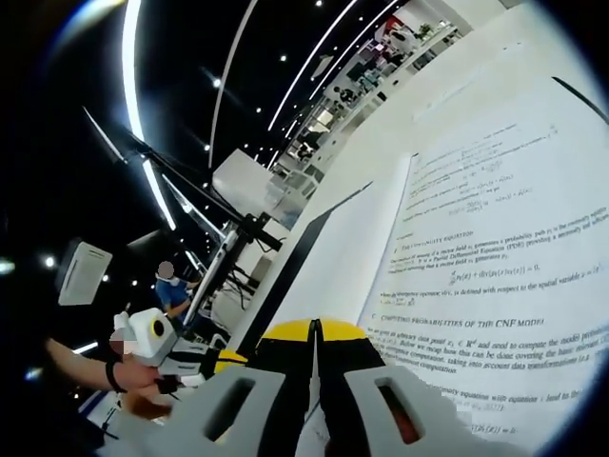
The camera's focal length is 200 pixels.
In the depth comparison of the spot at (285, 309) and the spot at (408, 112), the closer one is the spot at (285, 309).
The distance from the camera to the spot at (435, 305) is 79 millimeters.
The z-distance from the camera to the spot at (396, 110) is 434 millimeters.
